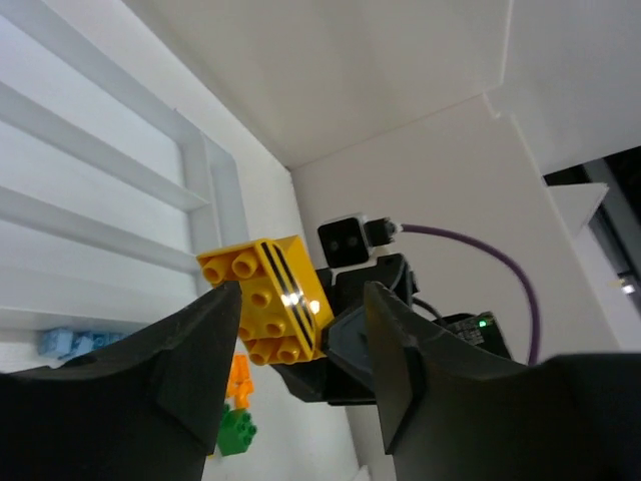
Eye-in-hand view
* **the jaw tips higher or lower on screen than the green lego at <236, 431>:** Higher
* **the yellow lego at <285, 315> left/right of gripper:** Left
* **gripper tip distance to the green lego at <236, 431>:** 31.0 cm
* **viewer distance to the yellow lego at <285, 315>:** 17.4 cm
